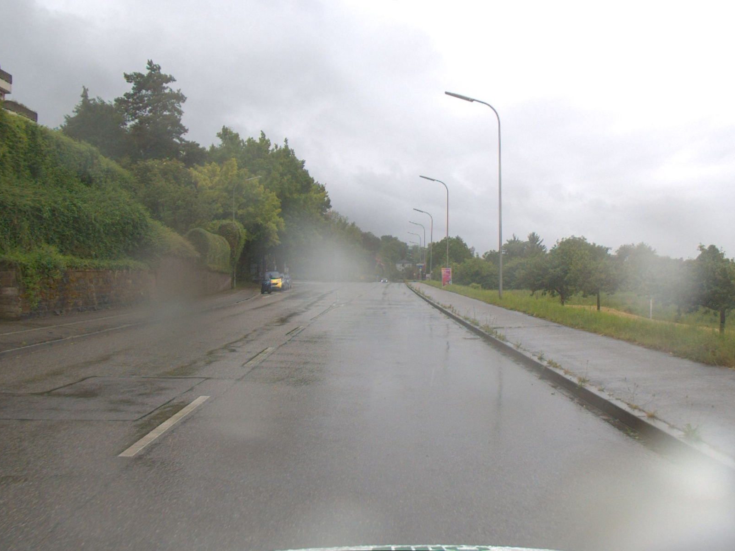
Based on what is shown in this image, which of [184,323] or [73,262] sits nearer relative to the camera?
[184,323]

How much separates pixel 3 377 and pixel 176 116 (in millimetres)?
63341

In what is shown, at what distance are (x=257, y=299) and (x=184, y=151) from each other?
3349cm

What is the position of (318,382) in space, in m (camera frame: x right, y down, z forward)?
(-0.69, 1.42, 10.38)

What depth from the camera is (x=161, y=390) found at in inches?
377

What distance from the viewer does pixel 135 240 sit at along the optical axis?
30.8m

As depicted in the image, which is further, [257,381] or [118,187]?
[118,187]

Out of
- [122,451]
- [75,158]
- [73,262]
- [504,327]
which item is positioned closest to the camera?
[122,451]

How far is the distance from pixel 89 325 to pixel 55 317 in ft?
10.6

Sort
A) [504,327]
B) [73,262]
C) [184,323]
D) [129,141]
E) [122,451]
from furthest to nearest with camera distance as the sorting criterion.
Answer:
[129,141], [73,262], [184,323], [504,327], [122,451]

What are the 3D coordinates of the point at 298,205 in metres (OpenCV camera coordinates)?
(-6.81, -6.62, 73.41)

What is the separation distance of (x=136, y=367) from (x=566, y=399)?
21.7 feet

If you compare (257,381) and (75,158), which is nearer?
(257,381)

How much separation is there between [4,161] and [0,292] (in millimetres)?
3834

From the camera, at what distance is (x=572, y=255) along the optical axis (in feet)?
234

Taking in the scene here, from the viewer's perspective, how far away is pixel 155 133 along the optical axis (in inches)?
2822

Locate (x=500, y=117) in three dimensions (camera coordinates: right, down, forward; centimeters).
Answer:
(588, -663, 3245)

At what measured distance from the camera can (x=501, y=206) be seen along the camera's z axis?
106 feet

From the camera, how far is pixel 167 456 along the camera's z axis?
622cm

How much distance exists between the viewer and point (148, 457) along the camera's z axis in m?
6.17

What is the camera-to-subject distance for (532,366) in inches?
484

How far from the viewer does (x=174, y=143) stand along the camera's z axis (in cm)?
6986

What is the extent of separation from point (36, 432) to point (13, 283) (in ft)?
45.7
